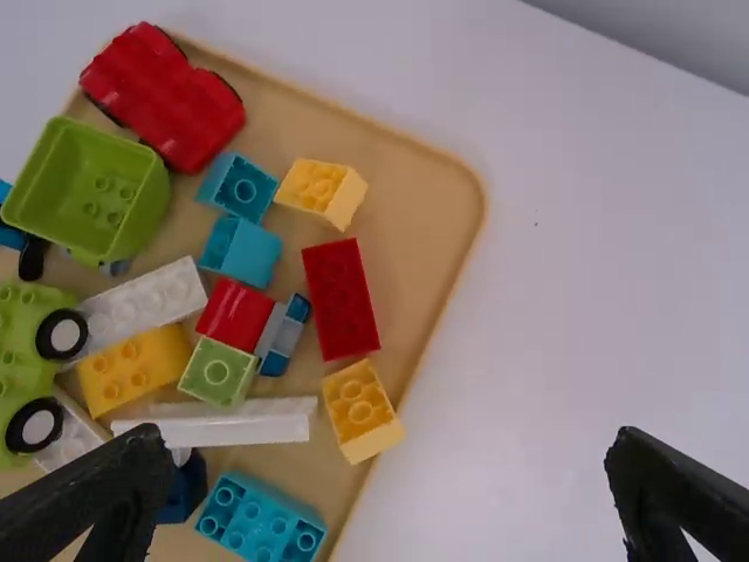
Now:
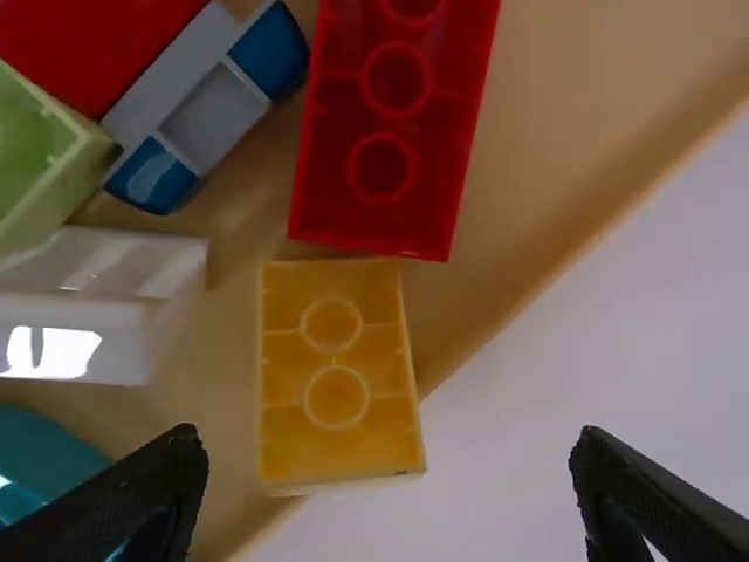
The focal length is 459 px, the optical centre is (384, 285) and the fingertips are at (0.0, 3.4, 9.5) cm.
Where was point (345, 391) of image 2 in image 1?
[364, 410]
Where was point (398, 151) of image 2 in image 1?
[351, 319]
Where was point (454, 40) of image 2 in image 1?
[353, 278]
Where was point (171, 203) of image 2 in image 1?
[282, 370]
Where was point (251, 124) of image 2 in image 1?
[299, 333]
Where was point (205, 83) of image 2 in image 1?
[281, 327]
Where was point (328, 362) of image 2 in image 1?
[355, 403]
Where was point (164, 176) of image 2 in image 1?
[277, 361]
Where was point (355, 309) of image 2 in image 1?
[359, 382]
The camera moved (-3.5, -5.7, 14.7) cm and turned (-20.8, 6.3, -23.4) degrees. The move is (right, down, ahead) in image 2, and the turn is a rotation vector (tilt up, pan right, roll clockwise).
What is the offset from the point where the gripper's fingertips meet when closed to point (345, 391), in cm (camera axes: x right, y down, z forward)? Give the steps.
Match in image 1: (364, 410)
Lens distortion: small
With the camera's turn undone = (364, 410) rotated by (20.8, -6.3, 23.4) degrees = (301, 217)
Parallax in y = 217 - 391 = -174 px
Pixels from centre = 217 - 285 = -68 px
Depth = (focal length * move down - pixels from centre * move ahead) / parallax = (459 * (-5.7) - (-68) * 14.7) / (-174) = (-2616.3 - (-999.6)) / (-174) = -1616.7 / (-174) = 9.3 cm
Right of the camera = (x - centre x) * depth / focal length = (345 - 384) * 9.3 / 459 = -0.8 cm
Down from the camera = (y - centre y) * depth / focal length = (391 - 285) * 9.3 / 459 = 2.1 cm
From the fingertips = (right, down, depth) - fingertips = (-0.8, 2.1, 9.3) - (0.0, 3.4, 9.5) = (-0.8, -1.3, -0.2) cm
If I closed now, would that point be between the fingertips? maybe
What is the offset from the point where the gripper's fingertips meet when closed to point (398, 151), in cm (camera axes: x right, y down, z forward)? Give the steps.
Match in image 1: (351, 319)
Lens distortion: small
With the camera's turn undone = (351, 319) rotated by (20.8, -6.3, 23.4) degrees = (322, 124)
Parallax in x = 322 - 398 = -76 px
Pixels from centre = 322 - 384 = -62 px
Depth = (focal length * move right - pixels from centre * move ahead) / parallax = (459 * (-3.5) - (-62) * 14.7) / (-76) = (-1606.5 - (-911.4)) / (-76) = -695.1 / (-76) = 9.1 cm
Right of the camera = (x - centre x) * depth / focal length = (398 - 384) * 9.1 / 459 = 0.3 cm
Down from the camera = (y - centre y) * depth / focal length = (151 - 285) * 9.1 / 459 = -2.7 cm
From the fingertips = (right, down, depth) - fingertips = (0.3, -2.7, 9.1) - (0.0, 3.4, 9.5) = (0.3, -6.1, -0.4) cm
If I closed now, would that point be between the fingertips? no
